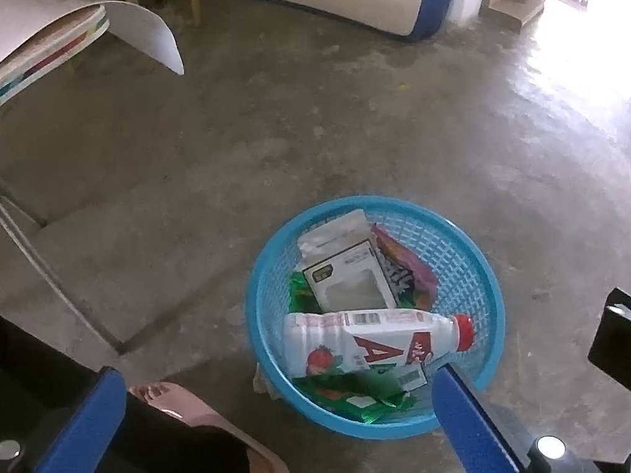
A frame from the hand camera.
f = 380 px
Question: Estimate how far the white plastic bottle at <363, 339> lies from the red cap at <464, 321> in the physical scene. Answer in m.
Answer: Around 0.121 meters, point to point.

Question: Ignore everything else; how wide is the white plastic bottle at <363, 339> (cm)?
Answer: 6.1 centimeters

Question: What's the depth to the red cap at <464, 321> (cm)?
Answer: Its depth is about 38.0 centimeters.

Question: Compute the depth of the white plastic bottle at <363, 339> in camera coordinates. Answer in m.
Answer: Roughly 0.360 meters from the viewpoint.

